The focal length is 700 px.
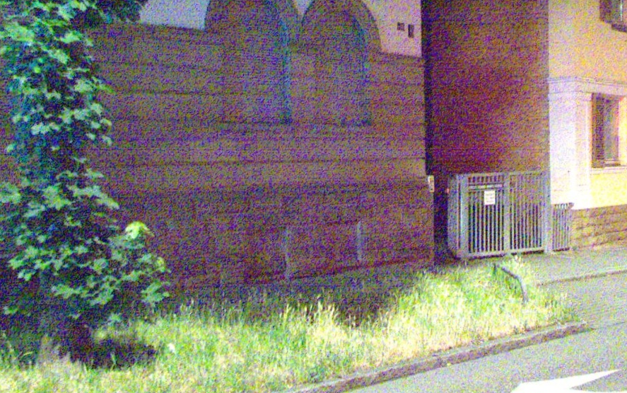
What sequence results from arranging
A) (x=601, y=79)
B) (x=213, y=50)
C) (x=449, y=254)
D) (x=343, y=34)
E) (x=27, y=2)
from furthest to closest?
1. (x=601, y=79)
2. (x=449, y=254)
3. (x=343, y=34)
4. (x=213, y=50)
5. (x=27, y=2)

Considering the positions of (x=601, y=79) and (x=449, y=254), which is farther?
(x=601, y=79)

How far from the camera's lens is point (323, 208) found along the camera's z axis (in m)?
10.0

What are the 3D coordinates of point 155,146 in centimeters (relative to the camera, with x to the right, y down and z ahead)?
(-189, -57, 834)

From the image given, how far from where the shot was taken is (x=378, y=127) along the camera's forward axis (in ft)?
35.3

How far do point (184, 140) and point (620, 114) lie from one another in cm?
1157

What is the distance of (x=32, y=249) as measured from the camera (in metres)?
4.75

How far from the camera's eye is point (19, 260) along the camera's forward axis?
15.8 feet

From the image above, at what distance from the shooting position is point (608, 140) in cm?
1604

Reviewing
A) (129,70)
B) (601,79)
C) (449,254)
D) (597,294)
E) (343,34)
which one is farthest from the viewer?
(601,79)

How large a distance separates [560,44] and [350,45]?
635cm

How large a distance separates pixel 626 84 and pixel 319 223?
954 centimetres

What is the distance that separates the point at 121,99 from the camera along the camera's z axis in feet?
26.4

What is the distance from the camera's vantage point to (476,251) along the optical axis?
1251 cm

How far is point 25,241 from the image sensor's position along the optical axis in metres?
4.78

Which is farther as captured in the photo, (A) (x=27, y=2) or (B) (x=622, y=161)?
(B) (x=622, y=161)

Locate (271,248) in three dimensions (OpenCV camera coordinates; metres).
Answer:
(-0.57, 0.68, 9.55)

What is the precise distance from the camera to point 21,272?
473 cm

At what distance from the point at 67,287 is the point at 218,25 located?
193 inches

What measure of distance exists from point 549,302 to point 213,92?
4705mm

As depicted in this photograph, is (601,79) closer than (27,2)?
No

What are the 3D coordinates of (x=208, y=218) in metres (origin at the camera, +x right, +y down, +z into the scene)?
(-1.31, 0.26, 8.80)

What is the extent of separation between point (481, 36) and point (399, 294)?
1045 centimetres
